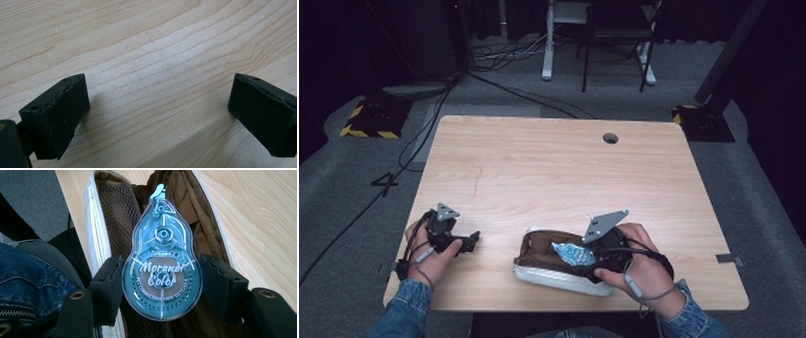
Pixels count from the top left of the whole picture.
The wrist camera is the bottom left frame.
Query: What would the teal correction tape at [161, 271] measure tip to tip (cm)?
Result: 6.0
Query: Width across the teal correction tape at [161, 271], please. [cm]
Result: 3.9
